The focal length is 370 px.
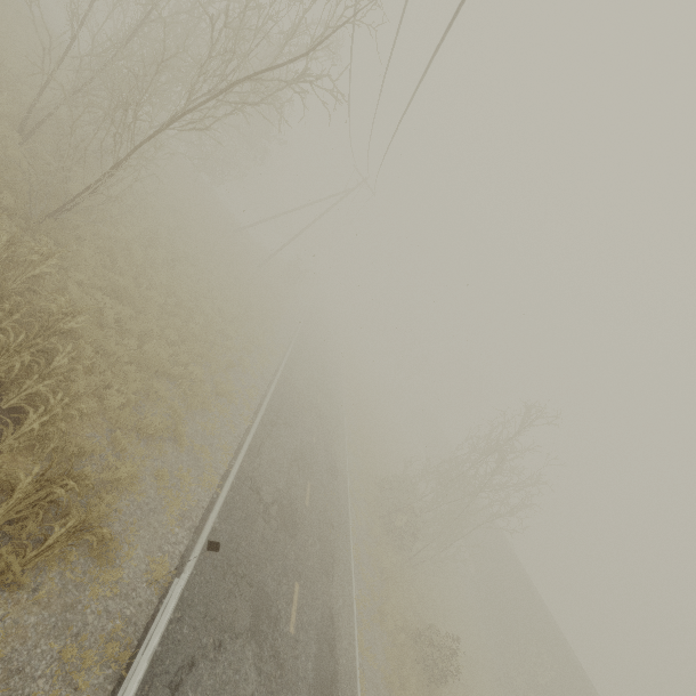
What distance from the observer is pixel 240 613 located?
8.62 meters

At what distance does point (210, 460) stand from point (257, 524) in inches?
96.3

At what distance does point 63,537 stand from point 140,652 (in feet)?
7.57

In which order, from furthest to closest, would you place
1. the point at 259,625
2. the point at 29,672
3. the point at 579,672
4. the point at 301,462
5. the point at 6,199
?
the point at 579,672, the point at 301,462, the point at 6,199, the point at 259,625, the point at 29,672

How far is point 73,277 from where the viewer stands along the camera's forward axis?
10.3 metres

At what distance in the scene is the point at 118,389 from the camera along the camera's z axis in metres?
9.60

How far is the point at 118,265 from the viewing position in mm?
12649

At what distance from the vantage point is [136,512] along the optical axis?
799 cm

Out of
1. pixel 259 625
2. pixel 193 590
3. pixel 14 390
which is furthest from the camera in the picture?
pixel 259 625

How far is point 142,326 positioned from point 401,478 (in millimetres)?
18719

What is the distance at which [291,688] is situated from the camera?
28.4 ft

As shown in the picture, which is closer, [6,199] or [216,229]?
[6,199]

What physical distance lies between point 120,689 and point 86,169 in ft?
54.8

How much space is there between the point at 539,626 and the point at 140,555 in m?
32.4

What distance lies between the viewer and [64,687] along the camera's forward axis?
529 cm

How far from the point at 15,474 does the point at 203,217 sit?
75.4ft

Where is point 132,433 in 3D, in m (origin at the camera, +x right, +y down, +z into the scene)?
(-5.48, 2.16, 9.18)

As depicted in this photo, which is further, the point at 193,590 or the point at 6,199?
the point at 6,199

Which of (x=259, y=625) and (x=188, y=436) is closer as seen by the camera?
(x=259, y=625)

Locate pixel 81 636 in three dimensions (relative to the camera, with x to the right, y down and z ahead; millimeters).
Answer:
(-4342, 4685, 5832)
